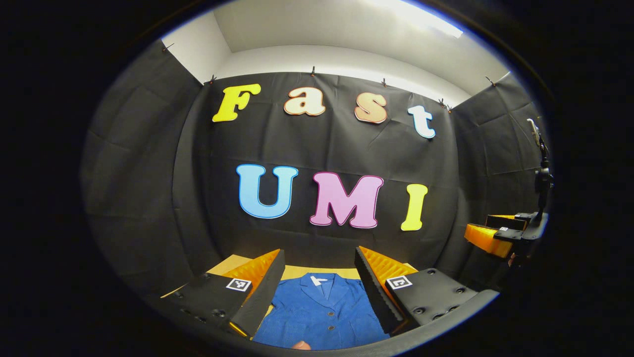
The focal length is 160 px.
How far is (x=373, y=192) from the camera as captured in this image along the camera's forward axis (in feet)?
2.589

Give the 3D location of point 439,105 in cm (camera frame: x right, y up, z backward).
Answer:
(95.6, 68.0, -80.4)

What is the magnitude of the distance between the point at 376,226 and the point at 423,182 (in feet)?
1.332

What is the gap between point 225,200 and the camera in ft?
2.632

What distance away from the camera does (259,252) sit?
2.674 feet

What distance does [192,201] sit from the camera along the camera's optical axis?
76.7cm

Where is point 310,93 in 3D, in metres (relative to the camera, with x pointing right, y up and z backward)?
(-0.034, 0.611, -0.813)

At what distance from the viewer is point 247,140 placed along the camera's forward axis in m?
0.805

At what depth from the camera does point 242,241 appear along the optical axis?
813mm

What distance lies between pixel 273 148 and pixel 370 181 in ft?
1.807

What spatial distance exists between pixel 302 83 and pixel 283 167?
2.076ft

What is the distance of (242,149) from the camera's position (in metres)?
0.804

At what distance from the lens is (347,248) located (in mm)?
803

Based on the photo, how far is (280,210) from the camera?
0.800 m

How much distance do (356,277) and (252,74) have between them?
1615 millimetres

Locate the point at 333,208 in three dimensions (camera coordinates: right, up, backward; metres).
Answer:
(0.085, -0.151, -0.799)

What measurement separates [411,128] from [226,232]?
1352 mm

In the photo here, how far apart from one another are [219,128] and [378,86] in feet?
3.550
